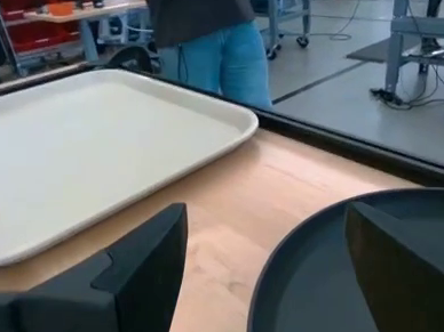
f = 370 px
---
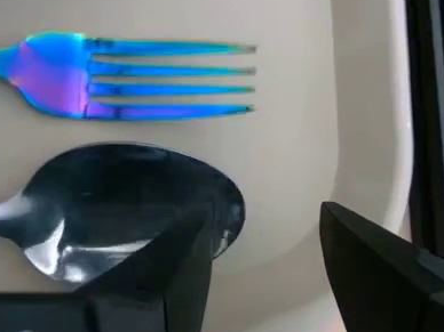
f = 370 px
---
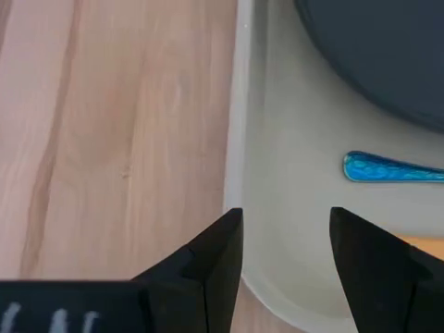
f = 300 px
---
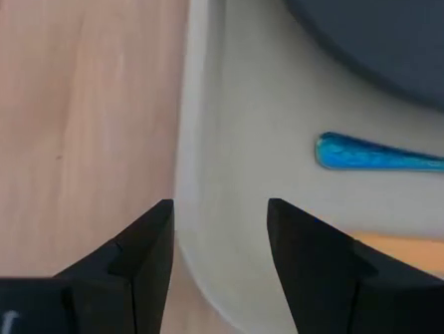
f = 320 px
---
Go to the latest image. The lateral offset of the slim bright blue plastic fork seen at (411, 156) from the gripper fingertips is 10.8 cm to the right.
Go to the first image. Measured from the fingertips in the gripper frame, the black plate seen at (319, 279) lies 4.7 cm to the right, 10.3 cm down and 9.7 cm forward.
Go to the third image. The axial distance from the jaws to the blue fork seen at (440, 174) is 8.4 cm.
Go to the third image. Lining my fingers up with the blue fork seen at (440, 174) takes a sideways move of 10.9 cm to the right.
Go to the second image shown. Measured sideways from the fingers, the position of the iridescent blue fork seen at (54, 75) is 5.9 cm to the left.
